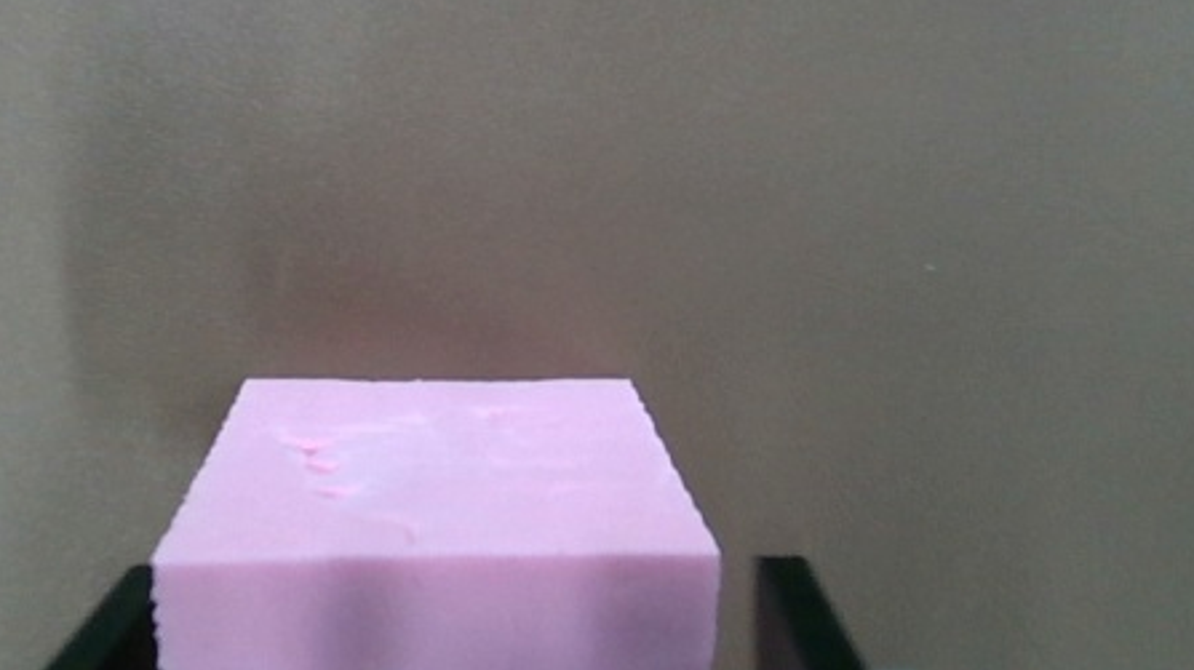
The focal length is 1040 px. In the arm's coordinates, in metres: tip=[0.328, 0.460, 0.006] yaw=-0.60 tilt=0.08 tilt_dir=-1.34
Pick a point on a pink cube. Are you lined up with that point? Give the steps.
Pink cube: at (439, 631)
Where the gripper would land: (470, 583)
Gap right in the image ≈ -0.003 m
Gap up in the image ≈ 0.021 m (as if seen from straight overhead; perspective puts the point's pixel below the landing spot)
Image right, in the arm's axes = (cos(yaw), sin(yaw)) = (cos(-0.60), sin(-0.60)) = (0.825, -0.565)
Image up, in the arm's axes = (-sin(yaw), cos(yaw)) = (0.565, 0.825)
Move = gap right * image right + gap up * image up = -0.003 * (0.825, -0.565) + 0.021 * (0.565, 0.825) = (0.009, 0.019) m
New position = tip + move = (0.328, 0.460) + (0.009, 0.019) = (0.337, 0.479) m
Distance to move = sqrt(0.009^2 + 0.019^2) = 0.021 m
Lined up (within 0.02 m)? 0.021 >= 0.02, so no
